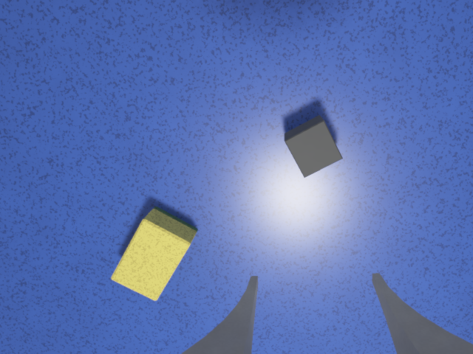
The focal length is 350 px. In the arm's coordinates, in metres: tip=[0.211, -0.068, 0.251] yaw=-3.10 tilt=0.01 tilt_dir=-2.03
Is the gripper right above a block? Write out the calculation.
Block: pixel (312, 146)
Spot straight below the gripper: (296, 156)
Offset right in the picture: about 0.015 m
Offset up in the picture: about 0.009 m
Picture right, in the arm's axes = (cos(yaw), sin(yaw)) = (cos(-3.10), sin(-3.10)) = (-0.999, -0.042)
Picture up, in the arm's axes = (-sin(yaw), cos(yaw)) = (0.042, -0.999)
Move = offset right * picture right + offset up * picture up = 0.015 * (-0.999, -0.042) + 0.009 * (0.042, -0.999) = (-0.015, -0.010) m
Goal = tip + move = (0.211, -0.068) + (-0.015, -0.010) = (0.196, -0.078) m
Length of the move = sqrt((-0.015)^2 + (-0.010)^2) = 0.018 m
Lined up (within 0.02 m)? 0.018 < 0.02, so yes
